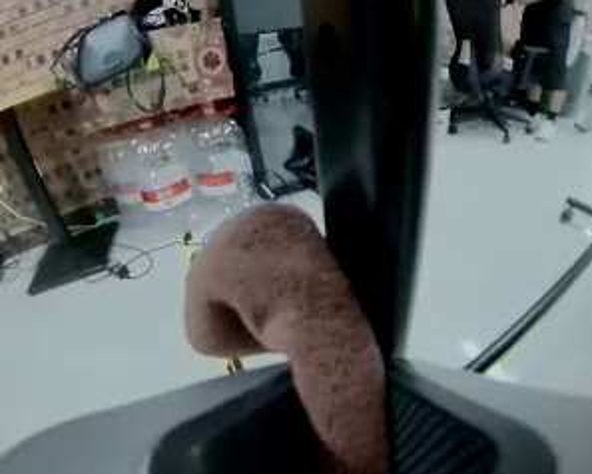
Prompt: Between the spot at x=76, y=239 and the spot at x=501, y=216, which is at greater depth?
A: the spot at x=76, y=239
B: the spot at x=501, y=216
Response: A

Prompt: Work out which of the spot at x=168, y=52 and the spot at x=583, y=156 is closer to the camera.
A: the spot at x=168, y=52
B: the spot at x=583, y=156
Response: A

Prompt: distance from the spot at x=501, y=216 to the spot at x=76, y=239?
A: 0.88 m
B: 3.78 m
C: 7.83 m
D: 1.83 m
Response: D

Prompt: Guess how far the spot at x=517, y=142 is from the lens.
A: 1.56 m
B: 0.93 m
Response: A

Prompt: The spot at x=559, y=102 is how far from the camera?
A: 0.79 m
B: 1.52 m
Response: B

Prompt: Checking: how far is the spot at x=583, y=156 from the spot at x=168, y=52?
A: 3.58 m
B: 5.67 m
C: 2.26 m
Response: C

Prompt: What's the range from the camera to the spot at x=108, y=247?
A: 1.22 m
B: 2.50 m
Response: A

